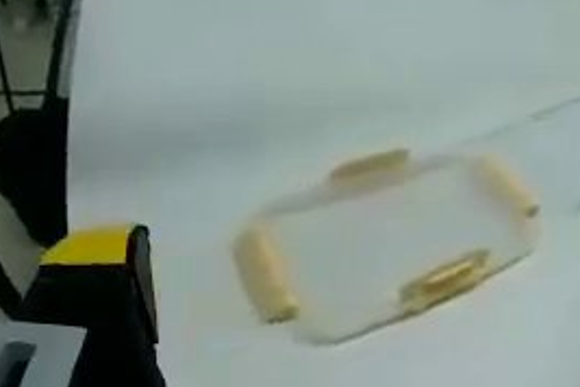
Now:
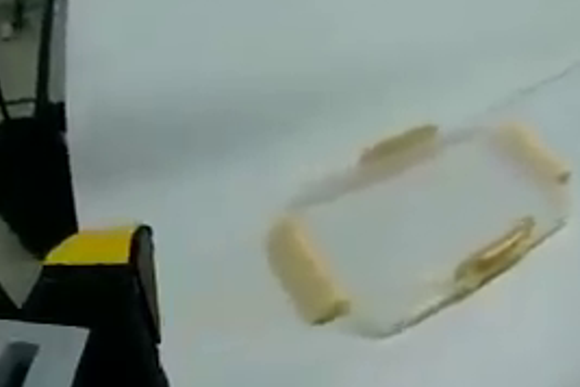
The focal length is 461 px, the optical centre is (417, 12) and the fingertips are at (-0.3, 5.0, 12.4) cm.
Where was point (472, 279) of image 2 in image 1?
[420, 301]
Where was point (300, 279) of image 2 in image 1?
[259, 283]
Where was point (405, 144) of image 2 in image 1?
[374, 166]
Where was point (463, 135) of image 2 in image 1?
[439, 162]
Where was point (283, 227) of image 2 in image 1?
[249, 234]
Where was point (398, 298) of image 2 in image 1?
[349, 311]
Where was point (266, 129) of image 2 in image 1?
[259, 140]
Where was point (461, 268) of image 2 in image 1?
[408, 290]
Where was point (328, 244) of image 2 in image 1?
[290, 253]
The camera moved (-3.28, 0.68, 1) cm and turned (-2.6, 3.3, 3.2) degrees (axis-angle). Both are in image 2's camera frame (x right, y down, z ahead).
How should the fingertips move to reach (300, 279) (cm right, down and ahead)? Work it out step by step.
Same point in image 1: (259, 283)
Lens distortion: too large to triangulate
Depth ≈ 22.3 cm
Right of the camera ≈ -6.6 cm
Down from the camera ≈ 15.1 cm
Offset = (right, down, depth) - fingertips = (-6.6, 15.1, 22.3) - (-0.3, 5.0, 12.4) = (-6.3, 10.1, 9.9) cm
Between the fingers? no
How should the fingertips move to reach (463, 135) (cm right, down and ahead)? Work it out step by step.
Same point in image 1: (439, 162)
Lens distortion: small
Corrected for the turn = (439, 162) rotated by (2.6, -3.3, -3.2) degrees = (420, 138)
Parallax in x = 420 - 463 = -43 px
Pixels from centre = 420 - 417 = 3 px
Depth = (focal length × move right - pixels from centre × move ahead) / parallax = (461 × (-3.28) - 3 × 1) / (-43) = (-1512.08 - 3) / (-43) = -1515.08 / (-43) = 35.2 cm
Right of the camera ≈ 3.6 cm
Down from the camera ≈ 9.7 cm
Offset = (right, down, depth) - fingertips = (3.6, 9.7, 35.2) - (-0.3, 5.0, 12.4) = (3.9, 4.7, 22.8) cm
Between the fingers? no
